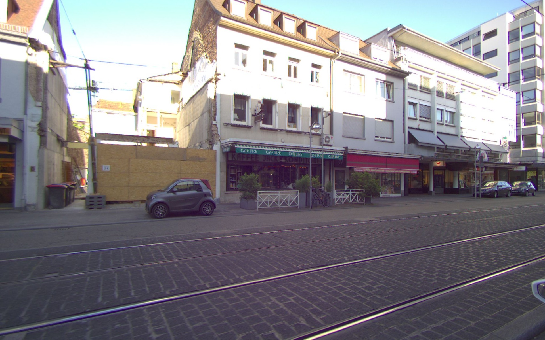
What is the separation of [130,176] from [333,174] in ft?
45.0

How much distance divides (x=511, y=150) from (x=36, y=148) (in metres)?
56.6

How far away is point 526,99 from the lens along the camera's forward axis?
138 ft

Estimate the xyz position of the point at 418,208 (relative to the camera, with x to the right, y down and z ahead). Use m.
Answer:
(7.02, 1.73, 13.61)

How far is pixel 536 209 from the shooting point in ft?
40.7

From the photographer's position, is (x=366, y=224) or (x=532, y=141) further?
(x=532, y=141)

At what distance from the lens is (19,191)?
12015 mm

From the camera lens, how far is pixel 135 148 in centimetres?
1422

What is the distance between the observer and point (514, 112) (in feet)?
142

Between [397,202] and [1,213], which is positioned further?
[397,202]

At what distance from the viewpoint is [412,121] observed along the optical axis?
26.7 meters

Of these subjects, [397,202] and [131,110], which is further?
[131,110]

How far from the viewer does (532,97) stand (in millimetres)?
41503

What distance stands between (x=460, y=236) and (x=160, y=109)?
23858 millimetres

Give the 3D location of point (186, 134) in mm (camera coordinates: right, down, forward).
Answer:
(-6589, -2739, 20966)

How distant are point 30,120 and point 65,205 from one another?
12.8 feet

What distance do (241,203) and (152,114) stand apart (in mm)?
16302

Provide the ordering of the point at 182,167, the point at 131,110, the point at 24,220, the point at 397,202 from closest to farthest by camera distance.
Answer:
the point at 24,220, the point at 182,167, the point at 397,202, the point at 131,110

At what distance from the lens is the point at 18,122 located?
1180 cm

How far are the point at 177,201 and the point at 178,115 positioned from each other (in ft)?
47.6

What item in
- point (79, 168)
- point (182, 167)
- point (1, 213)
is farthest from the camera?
point (79, 168)

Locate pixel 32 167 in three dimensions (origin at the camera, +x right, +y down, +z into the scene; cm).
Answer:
(-1062, -18, 1224)

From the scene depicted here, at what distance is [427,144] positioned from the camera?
26343 millimetres
